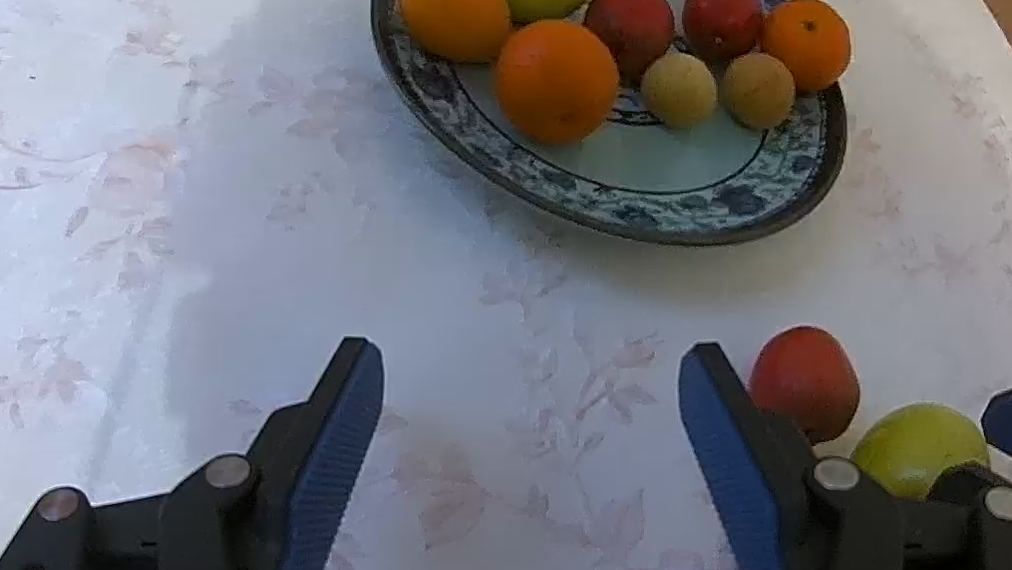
Query: Exceeds 4.9cm in width: the orange at (554, 68)?
Options: Yes | No
Result: No
Query: The blue-patterned plate at (710, 185) to the orange at (554, 68), how far?
Options: 21cm | 6cm | 14cm | 10cm
Result: 6cm
